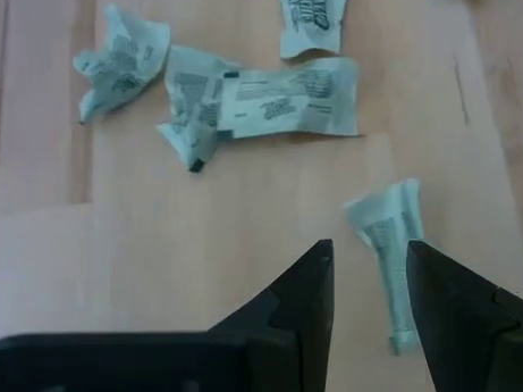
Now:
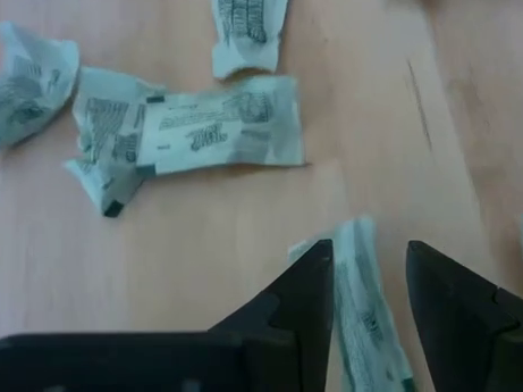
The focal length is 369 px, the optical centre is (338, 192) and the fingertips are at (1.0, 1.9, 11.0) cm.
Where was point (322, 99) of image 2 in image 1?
[375, 79]
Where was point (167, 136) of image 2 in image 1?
[243, 106]
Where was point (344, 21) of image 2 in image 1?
[397, 11]
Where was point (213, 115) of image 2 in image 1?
[282, 90]
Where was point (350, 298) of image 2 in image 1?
[397, 248]
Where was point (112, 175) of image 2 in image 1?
[198, 137]
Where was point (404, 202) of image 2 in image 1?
[444, 170]
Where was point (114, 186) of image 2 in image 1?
[198, 146]
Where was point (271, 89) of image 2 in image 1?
[334, 69]
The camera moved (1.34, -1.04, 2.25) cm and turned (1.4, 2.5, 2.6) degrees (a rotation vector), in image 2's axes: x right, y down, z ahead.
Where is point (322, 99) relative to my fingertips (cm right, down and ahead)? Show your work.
Same point in image 1: (375, 79)
Lens distortion: small
With the camera's turn undone = (375, 79) rotated by (-1.4, -2.5, -2.6) degrees = (354, 88)
Parallax in x = 354 - 322 = 32 px
Pixels from centre = 354 - 338 = 16 px
Depth = (focal length · move right - pixels from centre · move ahead) / parallax = (369 · 1.34 - 16 · 2.25) / 32 = (494.46 - 36) / 32 = 458.46 / 32 = 14.3 cm
Right of the camera = (x - centre x) · depth / focal length = (322 - 338) · 14.3 / 369 = -0.6 cm
Down from the camera = (y - centre y) · depth / focal length = (99 - 192) · 14.3 / 369 = -3.6 cm
Offset = (right, down, depth) - fingertips = (-0.6, -3.6, 14.3) - (1.0, 1.9, 11.0) = (-1.6, -5.5, 3.3) cm
Would the fingertips close on that exact spot? no
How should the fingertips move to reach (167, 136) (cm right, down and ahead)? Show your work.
Same point in image 1: (243, 106)
Lens distortion: small
With the camera's turn undone = (243, 106) rotated by (-1.4, -2.5, -2.6) degrees = (223, 119)
Parallax in x = 223 - 167 = 56 px
Pixels from centre = 223 - 338 = -115 px
Depth = (focal length · move right - pixels from centre · move ahead) / parallax = (369 · 1.34 - (-115) · 2.25) / 56 = (494.46 - (-258.75)) / 56 = 753.21 / 56 = 13.5 cm
Right of the camera = (x - centre x) · depth / focal length = (167 - 338) · 13.5 / 369 = -6.3 cm
Down from the camera = (y - centre y) · depth / focal length = (136 - 192) · 13.5 / 369 = -2.0 cm
Offset = (right, down, depth) - fingertips = (-6.3, -2.0, 13.5) - (1.0, 1.9, 11.0) = (-7.3, -3.9, 2.5) cm
Would the fingertips close on that exact spot? no
